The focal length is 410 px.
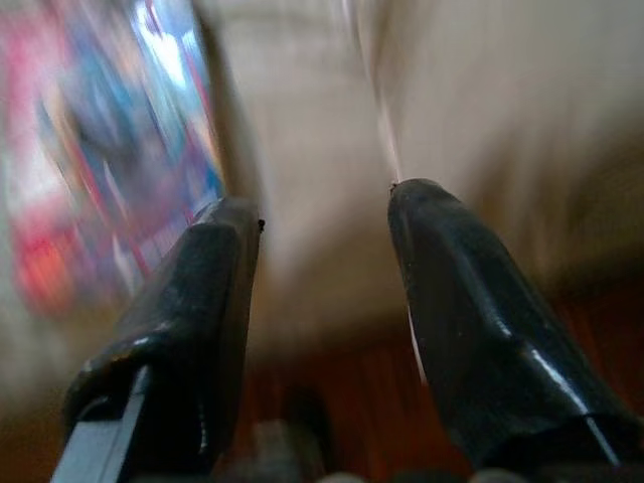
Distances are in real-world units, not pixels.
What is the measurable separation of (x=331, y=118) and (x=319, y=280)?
10.6 centimetres

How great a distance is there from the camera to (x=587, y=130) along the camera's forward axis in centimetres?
16.1

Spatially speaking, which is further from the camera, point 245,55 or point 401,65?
point 245,55

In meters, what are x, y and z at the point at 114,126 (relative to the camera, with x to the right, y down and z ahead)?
(-0.143, -0.077, 0.282)

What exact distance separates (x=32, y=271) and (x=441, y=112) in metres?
0.271

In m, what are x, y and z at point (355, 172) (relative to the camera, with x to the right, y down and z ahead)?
(0.023, -0.040, 0.251)

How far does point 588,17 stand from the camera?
0.163m

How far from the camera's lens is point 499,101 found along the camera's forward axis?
0.169 metres

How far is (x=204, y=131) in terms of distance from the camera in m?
0.277

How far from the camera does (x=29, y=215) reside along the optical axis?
275mm

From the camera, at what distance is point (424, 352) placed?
8.1 cm

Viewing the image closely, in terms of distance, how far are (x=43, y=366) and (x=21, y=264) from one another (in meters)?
0.071

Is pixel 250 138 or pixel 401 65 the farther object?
pixel 250 138

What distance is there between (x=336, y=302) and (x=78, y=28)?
0.281 meters

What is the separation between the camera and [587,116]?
0.160m

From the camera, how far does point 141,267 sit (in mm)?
262
